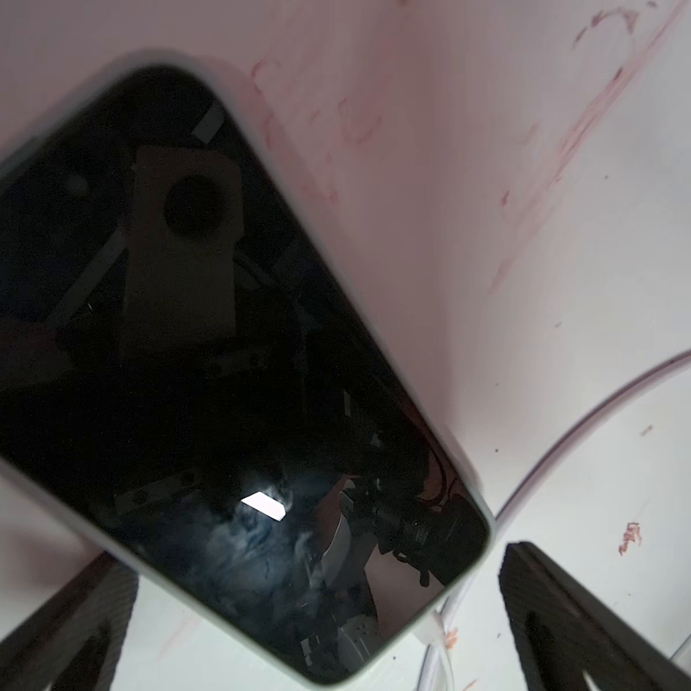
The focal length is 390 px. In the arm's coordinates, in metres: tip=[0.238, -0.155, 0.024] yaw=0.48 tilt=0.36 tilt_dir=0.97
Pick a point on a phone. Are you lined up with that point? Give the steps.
Phone: at (110, 315)
Where the gripper would land: (312, 542)
Offset right in the picture ≈ -0.037 m
Offset up in the picture ≈ 0.060 m
Picture right, in the arm's axes = (cos(yaw), sin(yaw)) = (cos(0.48), sin(0.48)) = (0.887, 0.462)
Picture up, in the arm's axes = (-sin(yaw), cos(yaw)) = (-0.462, 0.887)
Move = offset right · picture right + offset up · picture up = -0.037 · (0.887, 0.462) + 0.060 · (-0.462, 0.887) = (-0.061, 0.036) m
Target = tip + move = (0.238, -0.155) + (-0.061, 0.036) = (0.177, -0.119) m
Length of the move = √((-0.061)² + 0.036²) = 0.071 m
Lined up (within 0.02 m)? 0.071 ≥ 0.02, so no
